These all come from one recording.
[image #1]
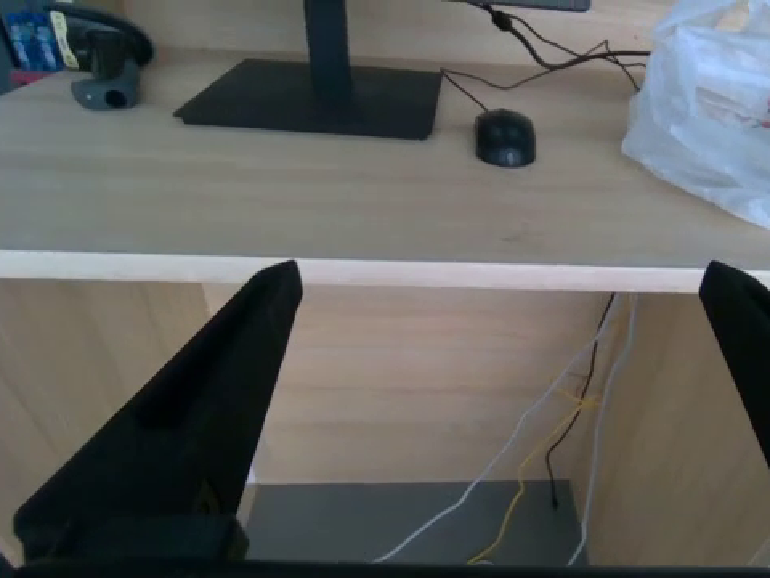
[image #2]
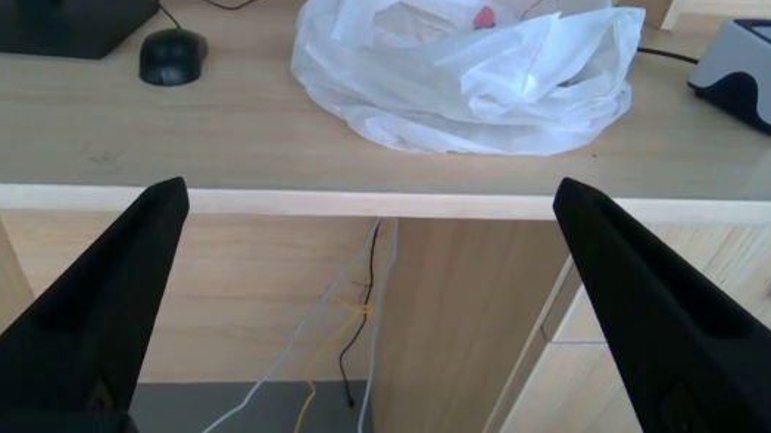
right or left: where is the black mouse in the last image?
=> left
